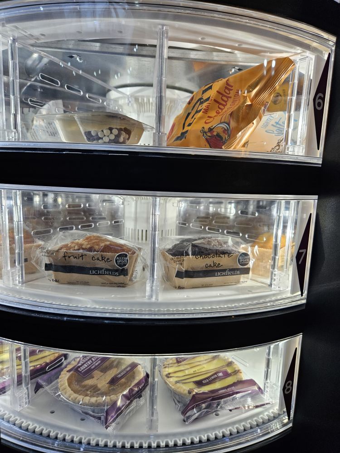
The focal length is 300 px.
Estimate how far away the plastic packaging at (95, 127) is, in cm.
35.9
